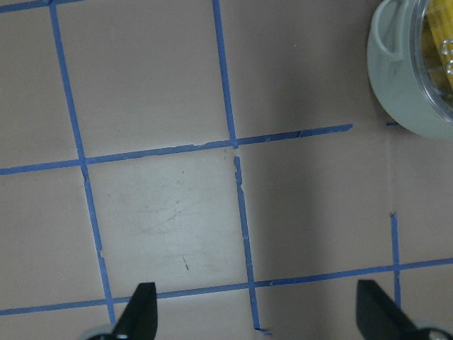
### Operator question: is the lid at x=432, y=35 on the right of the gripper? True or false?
true

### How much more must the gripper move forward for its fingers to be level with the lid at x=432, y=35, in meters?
approximately 0.281 m

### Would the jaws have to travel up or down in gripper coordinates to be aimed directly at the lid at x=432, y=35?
up

